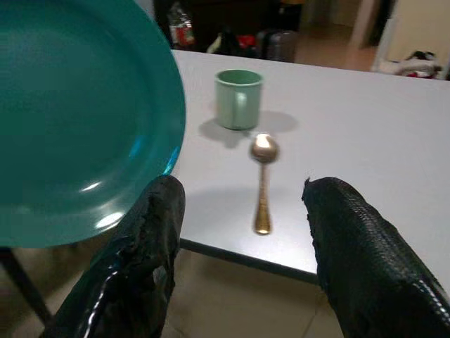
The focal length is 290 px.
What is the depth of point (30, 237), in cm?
21.8
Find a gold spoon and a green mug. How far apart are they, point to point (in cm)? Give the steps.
Gold spoon: at (262, 187), depth ≈ 35.5 cm
Green mug: at (240, 98), depth ≈ 43.7 cm
Gap in the image plane ≈ 13.3 cm
Depth gap = 43.7 - 35.5 = 8.2 cm
Distance = √(gap in the image plane² + depth gap²) = √(13.3² + 8.2²) = 15.6 cm
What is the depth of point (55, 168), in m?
0.239
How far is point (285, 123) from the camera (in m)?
0.510
